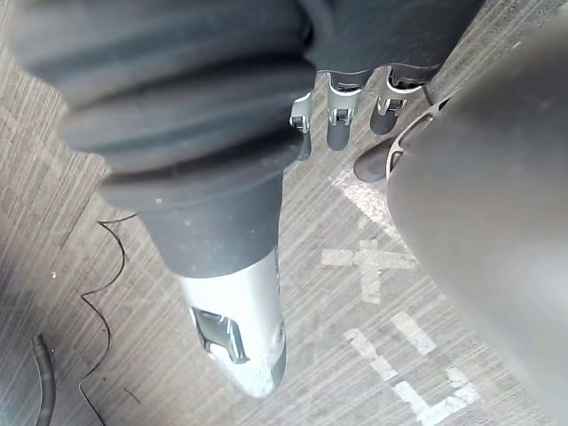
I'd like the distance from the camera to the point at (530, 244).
9.5 cm
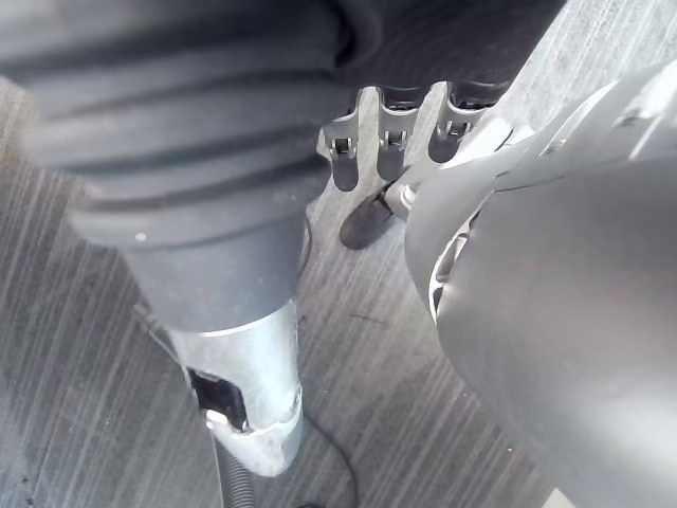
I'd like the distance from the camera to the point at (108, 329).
64.6 cm
